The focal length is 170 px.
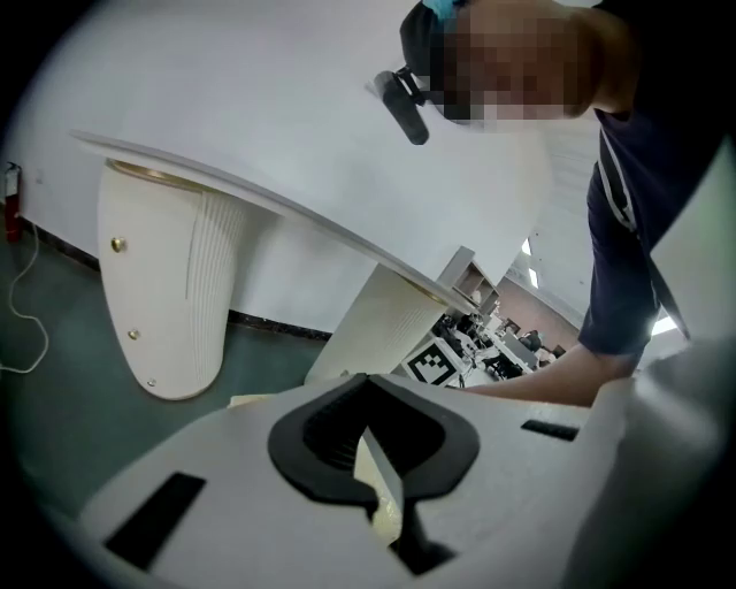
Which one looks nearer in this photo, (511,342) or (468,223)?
(468,223)

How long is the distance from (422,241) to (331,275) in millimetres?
567

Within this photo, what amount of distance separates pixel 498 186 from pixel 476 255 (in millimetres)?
552

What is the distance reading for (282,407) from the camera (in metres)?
0.066

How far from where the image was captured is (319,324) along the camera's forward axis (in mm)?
1042

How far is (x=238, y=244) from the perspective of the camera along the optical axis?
1.133 ft

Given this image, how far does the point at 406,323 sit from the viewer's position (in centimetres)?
49.9

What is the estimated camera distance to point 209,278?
301mm

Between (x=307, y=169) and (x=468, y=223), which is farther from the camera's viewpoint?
(x=468, y=223)

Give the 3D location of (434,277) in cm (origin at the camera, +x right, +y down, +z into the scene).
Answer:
(47.4, -9.9, 119.5)

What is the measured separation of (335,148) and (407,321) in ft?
2.339

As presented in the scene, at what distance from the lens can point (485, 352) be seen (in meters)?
1.182

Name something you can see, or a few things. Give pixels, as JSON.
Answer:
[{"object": "seat", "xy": [248, 399]}]

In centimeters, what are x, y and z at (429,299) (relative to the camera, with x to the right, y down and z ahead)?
(17.0, 2.2, 46.2)

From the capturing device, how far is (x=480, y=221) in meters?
1.064

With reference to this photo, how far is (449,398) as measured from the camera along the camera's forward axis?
0.073m

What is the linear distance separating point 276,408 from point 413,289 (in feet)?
1.405

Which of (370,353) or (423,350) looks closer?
(423,350)
